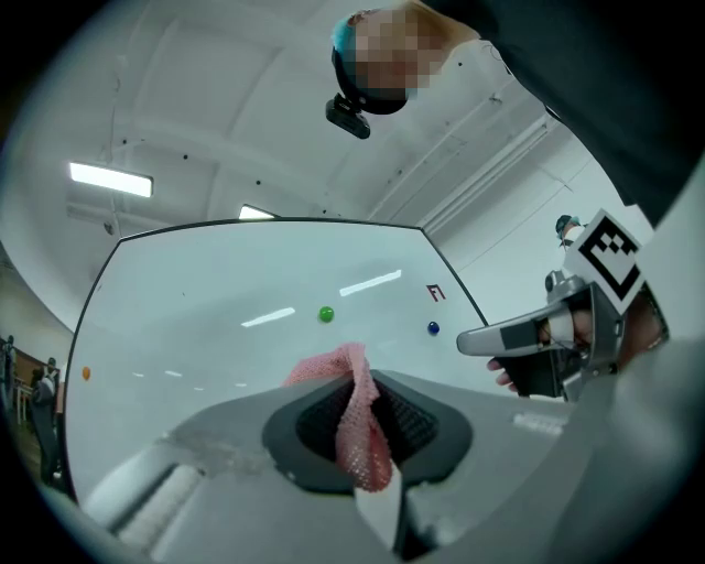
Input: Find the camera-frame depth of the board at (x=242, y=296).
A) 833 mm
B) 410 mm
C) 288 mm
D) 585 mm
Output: C)
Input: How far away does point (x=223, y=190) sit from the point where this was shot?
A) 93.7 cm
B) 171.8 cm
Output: B)
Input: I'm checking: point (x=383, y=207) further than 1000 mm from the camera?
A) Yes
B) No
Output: A)
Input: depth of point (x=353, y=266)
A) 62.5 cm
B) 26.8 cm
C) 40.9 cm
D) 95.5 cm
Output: C)
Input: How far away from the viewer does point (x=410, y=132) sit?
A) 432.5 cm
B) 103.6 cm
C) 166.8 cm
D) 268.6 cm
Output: C)
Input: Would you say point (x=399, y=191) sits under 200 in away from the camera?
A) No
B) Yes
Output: B)
